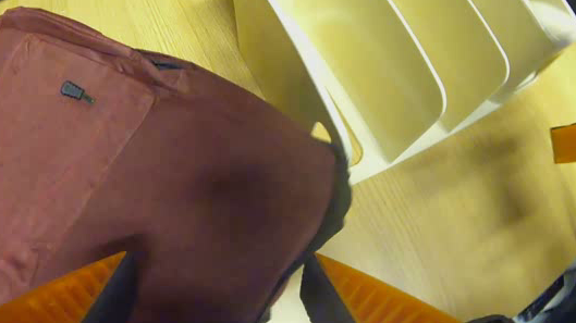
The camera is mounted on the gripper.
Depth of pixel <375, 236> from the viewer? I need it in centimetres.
40.0 centimetres.
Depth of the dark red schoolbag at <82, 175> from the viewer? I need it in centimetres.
26.5 centimetres.
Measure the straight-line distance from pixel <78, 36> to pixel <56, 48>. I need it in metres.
0.032 metres.
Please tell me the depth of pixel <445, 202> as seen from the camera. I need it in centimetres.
42.2 centimetres.
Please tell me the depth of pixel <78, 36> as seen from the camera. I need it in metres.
0.272 metres.
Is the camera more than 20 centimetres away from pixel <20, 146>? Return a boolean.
True
